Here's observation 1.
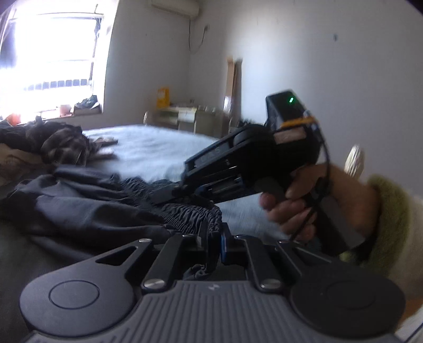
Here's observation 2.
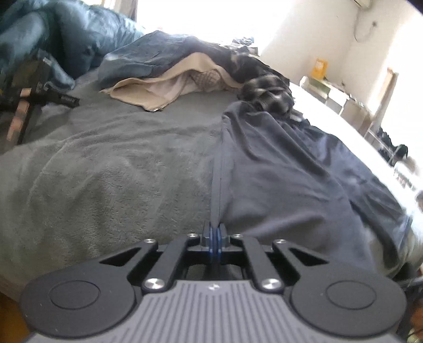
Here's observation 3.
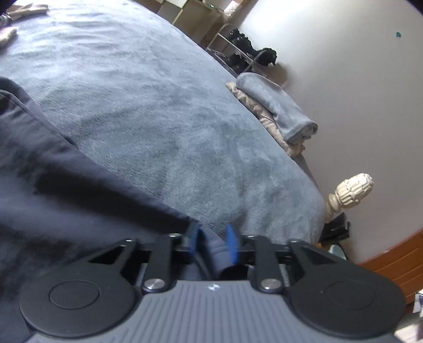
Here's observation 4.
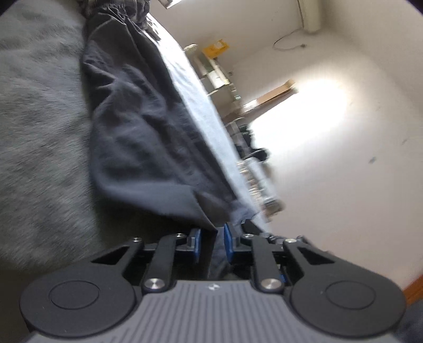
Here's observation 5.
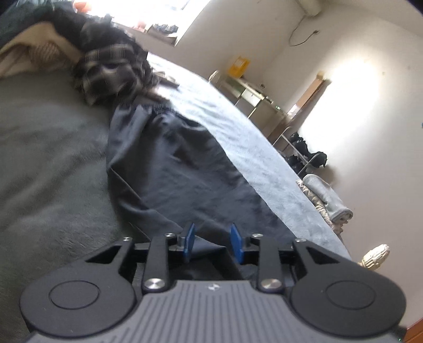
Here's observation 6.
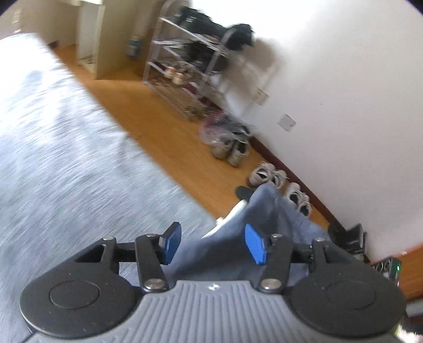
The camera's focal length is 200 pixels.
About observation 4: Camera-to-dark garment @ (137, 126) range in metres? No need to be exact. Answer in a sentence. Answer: Its depth is about 0.2 meters.
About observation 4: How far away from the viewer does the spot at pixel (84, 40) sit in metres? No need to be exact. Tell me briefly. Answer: Maybe 0.2 meters.
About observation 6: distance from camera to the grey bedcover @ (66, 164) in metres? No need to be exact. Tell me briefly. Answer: About 0.3 meters from the camera.
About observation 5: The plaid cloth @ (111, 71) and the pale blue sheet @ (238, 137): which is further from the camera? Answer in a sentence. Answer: I'd go with the pale blue sheet.
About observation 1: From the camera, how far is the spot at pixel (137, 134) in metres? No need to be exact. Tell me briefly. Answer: Around 1.1 meters.
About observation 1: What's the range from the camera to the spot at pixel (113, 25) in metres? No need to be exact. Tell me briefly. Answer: Estimated at 1.6 meters.
